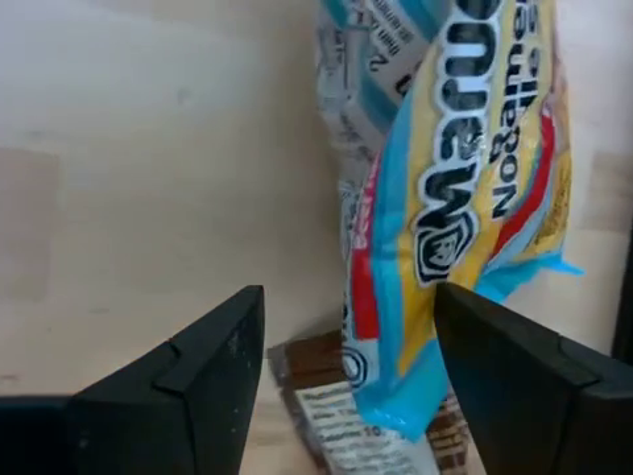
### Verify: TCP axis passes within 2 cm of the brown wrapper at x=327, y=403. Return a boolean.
False

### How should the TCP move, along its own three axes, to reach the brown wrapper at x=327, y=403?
Left: 0.8 cm, then down: 5.0 cm, then forward: 2.2 cm

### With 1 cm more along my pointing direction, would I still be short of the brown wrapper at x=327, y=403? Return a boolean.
True

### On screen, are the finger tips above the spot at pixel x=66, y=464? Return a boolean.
True

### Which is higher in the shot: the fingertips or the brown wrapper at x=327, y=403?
The fingertips

